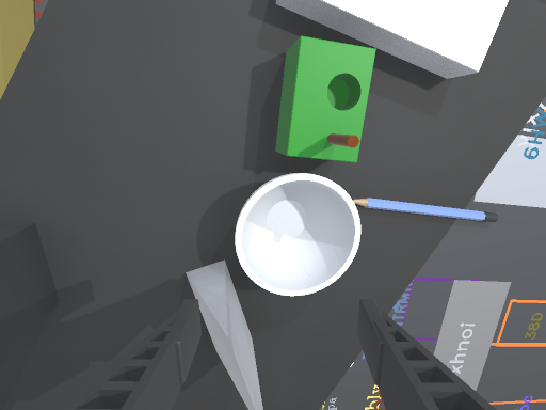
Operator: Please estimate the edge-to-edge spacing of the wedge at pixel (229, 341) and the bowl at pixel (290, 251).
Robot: 17 mm.
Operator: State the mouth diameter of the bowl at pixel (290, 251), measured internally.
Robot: 79 mm.
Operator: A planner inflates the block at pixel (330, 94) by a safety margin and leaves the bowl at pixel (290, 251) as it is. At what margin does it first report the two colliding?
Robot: 10 mm.
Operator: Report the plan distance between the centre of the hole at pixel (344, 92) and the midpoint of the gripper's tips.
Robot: 109 mm.
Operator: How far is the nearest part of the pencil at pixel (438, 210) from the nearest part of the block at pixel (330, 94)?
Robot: 37 mm.
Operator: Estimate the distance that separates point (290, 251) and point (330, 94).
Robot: 122 mm.
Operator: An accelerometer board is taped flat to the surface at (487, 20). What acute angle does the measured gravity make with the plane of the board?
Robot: 90 deg.
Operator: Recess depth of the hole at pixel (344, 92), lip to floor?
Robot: 18 mm.
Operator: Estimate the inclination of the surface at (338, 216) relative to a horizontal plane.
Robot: 66 deg.
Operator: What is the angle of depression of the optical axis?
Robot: 73 deg.
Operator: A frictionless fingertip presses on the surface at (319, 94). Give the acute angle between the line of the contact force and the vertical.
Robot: 0 deg.
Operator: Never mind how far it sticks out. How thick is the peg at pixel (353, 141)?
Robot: 7 mm.
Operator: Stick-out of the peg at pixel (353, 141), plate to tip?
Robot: 33 mm.
